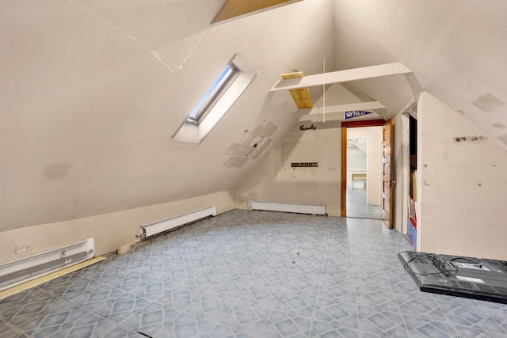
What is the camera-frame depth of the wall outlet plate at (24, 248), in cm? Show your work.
Opposite edges: (15, 249), (31, 247)
True size across the view ≈ 17.5 cm
Size in pixels = √((31 - 15)² + (249 - 247)²) = 16 px
Focal length ≈ 210 px
Distance from the camera = focal length × true size / size in pixels = 210 × 17.5 / 16 = 229.7 cm
